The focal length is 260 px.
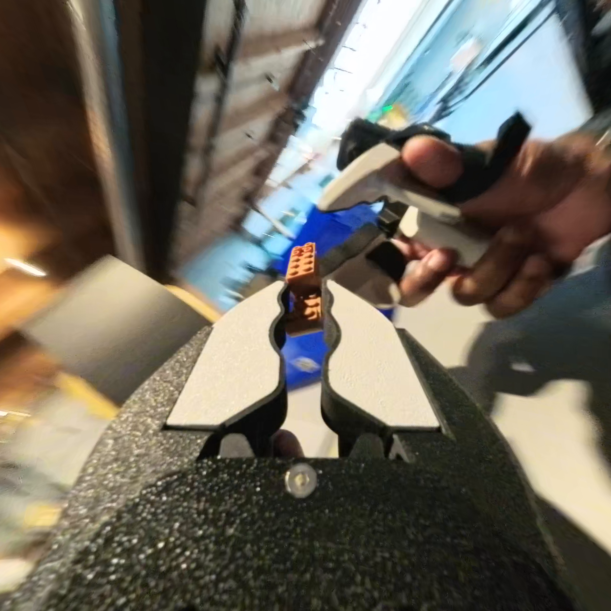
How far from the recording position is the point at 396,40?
4.739m

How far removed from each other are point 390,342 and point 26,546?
6763 millimetres

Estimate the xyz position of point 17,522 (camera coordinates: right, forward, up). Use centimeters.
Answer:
(-527.2, 469.5, -396.7)

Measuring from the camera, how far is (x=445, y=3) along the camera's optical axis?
431.2 cm

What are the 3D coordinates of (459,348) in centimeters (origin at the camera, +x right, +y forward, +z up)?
(14.8, 24.6, -4.2)

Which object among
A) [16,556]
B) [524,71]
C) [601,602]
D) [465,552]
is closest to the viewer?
[465,552]

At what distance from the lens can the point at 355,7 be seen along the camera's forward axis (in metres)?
4.252

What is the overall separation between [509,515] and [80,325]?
87.3cm

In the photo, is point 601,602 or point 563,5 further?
point 563,5

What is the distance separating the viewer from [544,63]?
1071 millimetres

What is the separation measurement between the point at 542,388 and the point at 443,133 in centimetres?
17.3

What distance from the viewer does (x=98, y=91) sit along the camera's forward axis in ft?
5.906

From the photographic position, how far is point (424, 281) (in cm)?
17.7

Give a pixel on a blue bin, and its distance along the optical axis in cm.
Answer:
[304,350], 41.2 cm

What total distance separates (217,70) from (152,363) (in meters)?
4.223

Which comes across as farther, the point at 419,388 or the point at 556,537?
the point at 556,537

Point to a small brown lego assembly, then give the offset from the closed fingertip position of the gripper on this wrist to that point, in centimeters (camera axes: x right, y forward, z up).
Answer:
(303, 291), offset (0.0, -0.3, -0.3)

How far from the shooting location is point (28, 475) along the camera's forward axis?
4.979 meters

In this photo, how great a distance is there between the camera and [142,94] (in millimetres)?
2302
